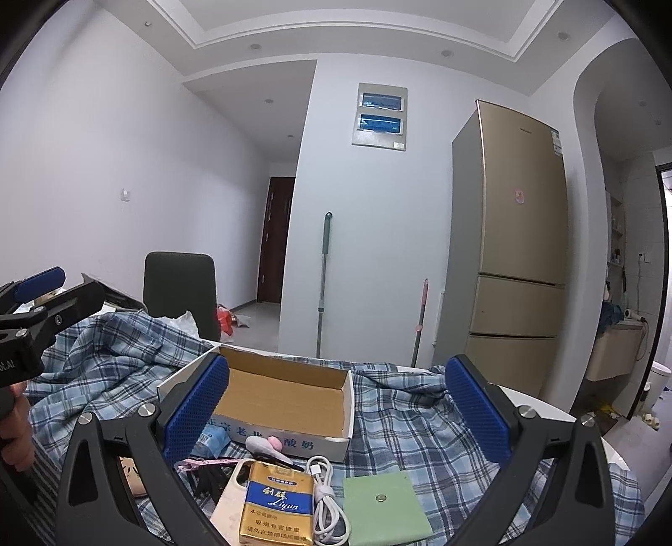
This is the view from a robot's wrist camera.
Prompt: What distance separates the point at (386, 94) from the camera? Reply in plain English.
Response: The camera sees the point at (386, 94) at a depth of 1.35m.

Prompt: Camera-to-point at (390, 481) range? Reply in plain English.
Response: The scene depth at the point at (390, 481) is 0.20m.

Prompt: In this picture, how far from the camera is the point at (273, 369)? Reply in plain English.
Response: The point at (273, 369) appears at a camera distance of 0.42m.

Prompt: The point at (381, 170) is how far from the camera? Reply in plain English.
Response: The point at (381, 170) has a depth from the camera of 1.41m.

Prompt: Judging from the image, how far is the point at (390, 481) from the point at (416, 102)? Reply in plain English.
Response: The vector from the point at (390, 481) to the point at (416, 102) has a length of 1.85m.

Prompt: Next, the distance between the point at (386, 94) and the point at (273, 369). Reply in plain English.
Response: Straight-line distance, the point at (386, 94) to the point at (273, 369): 1.72m.

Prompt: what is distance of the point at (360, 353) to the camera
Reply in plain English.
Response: The distance from the camera to the point at (360, 353) is 1.49m.

